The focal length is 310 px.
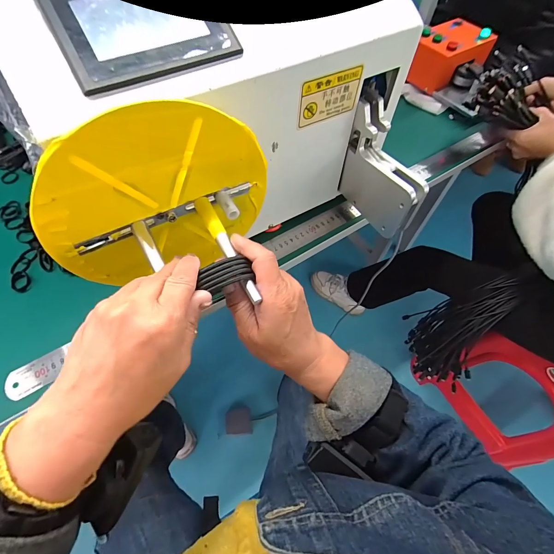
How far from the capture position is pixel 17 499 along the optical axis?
15.7cm

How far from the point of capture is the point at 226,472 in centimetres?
98.1

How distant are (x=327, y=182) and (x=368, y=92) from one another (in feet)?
0.411

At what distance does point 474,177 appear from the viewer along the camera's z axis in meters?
1.470

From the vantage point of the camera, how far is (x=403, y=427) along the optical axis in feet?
0.908

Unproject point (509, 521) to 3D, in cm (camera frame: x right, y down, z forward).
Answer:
(14.2, 14.9, 18.6)

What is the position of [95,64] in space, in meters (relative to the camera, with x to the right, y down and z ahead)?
(-0.142, -0.166, 0.238)

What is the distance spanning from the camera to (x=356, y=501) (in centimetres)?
22.2

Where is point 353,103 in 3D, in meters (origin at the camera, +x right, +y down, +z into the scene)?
(0.091, -0.207, 0.364)

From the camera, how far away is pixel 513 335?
703 millimetres

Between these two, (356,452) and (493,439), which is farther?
(493,439)

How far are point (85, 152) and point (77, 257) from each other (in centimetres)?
10.0

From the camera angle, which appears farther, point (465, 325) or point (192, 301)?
point (465, 325)

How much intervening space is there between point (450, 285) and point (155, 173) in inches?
30.44

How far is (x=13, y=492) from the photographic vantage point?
0.158 meters

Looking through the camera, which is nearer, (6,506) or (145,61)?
(6,506)

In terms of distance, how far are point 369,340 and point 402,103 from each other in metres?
0.848

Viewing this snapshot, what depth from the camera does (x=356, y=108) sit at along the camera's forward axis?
0.376 m

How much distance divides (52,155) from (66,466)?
7.24 inches

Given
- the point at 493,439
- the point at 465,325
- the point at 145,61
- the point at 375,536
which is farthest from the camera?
the point at 493,439

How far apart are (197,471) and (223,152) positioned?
1.042 m

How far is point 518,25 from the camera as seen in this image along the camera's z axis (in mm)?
706

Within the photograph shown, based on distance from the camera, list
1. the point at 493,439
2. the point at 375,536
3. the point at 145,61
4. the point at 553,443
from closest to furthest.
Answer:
the point at 375,536 → the point at 145,61 → the point at 553,443 → the point at 493,439
